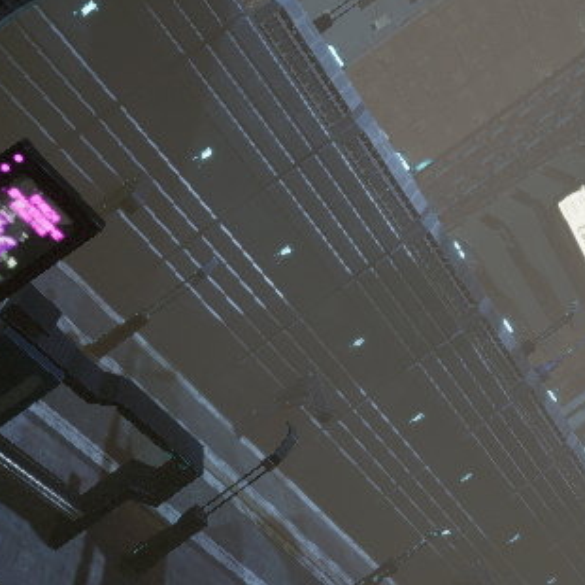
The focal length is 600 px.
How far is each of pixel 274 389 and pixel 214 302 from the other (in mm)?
5504

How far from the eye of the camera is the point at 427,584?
37701 mm

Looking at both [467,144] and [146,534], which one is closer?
[146,534]

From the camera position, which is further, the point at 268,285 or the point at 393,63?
the point at 393,63

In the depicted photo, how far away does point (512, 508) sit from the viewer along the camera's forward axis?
119 ft

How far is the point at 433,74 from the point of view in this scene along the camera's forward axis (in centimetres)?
6202

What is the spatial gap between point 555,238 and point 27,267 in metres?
39.5

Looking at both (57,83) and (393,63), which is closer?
(57,83)

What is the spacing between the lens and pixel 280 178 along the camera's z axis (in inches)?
1044

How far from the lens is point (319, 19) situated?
86.7 feet

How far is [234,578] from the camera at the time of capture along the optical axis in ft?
72.8

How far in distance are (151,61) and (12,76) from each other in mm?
4860

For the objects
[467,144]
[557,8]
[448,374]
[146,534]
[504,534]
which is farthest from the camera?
[557,8]

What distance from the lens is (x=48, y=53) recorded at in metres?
23.5

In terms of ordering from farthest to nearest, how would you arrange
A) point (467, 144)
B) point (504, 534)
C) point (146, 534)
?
point (467, 144)
point (504, 534)
point (146, 534)

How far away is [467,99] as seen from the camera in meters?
64.8

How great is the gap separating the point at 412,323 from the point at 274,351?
273 inches

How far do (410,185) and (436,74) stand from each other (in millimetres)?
41258

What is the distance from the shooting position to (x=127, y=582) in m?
17.6

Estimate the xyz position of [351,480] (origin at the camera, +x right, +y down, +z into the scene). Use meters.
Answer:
(3.47, 10.04, 33.35)

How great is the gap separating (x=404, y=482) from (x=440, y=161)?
93.7 ft

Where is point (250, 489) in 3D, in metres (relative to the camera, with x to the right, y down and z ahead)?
(-1.59, 8.54, 27.89)

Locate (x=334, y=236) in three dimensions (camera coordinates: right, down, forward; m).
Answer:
(2.11, -2.64, 27.66)
